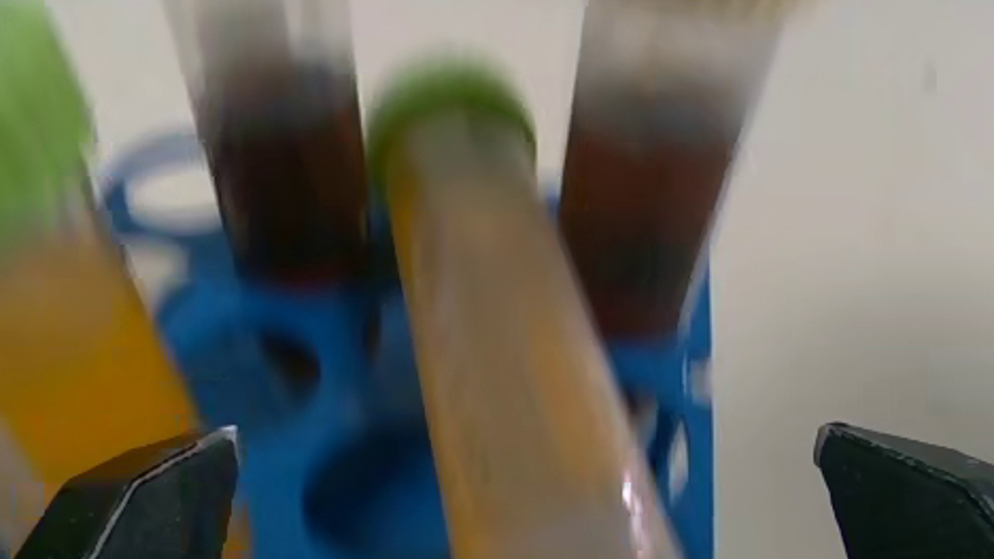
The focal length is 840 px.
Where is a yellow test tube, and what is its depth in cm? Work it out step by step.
Pixel: (525, 432)
Edge pixels: (427, 418), (613, 381)
Apparent size = √((613 − 427)² + (418 − 381)²) = 190 px
Real size ≈ 2.7 cm
Depth = focal length × real size / apparent size = 840 × 2.7 / 190 = 11.9 cm
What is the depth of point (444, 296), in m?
0.129
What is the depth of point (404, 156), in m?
0.157
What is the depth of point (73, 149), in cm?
7.8
